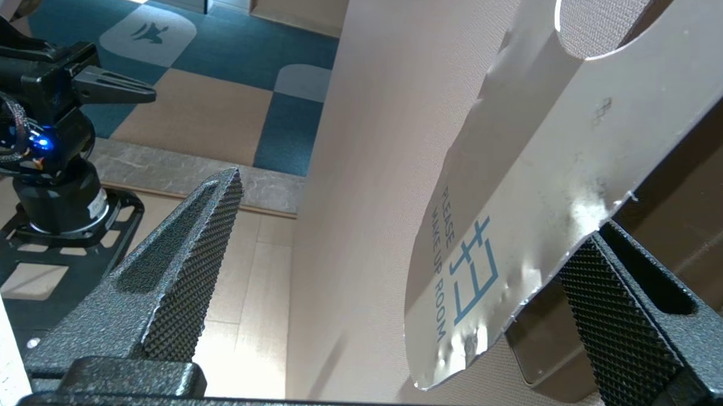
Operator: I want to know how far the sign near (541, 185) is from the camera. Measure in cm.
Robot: Roughly 9.3 cm.
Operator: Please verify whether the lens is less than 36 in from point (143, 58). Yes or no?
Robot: No
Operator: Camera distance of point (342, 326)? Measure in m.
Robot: I'd say 0.486 m.
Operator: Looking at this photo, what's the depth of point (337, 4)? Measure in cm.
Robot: I'd say 292.2 cm.
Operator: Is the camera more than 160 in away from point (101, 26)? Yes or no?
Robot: No
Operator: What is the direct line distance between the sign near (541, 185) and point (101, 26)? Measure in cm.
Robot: It comes to 277.7 cm.
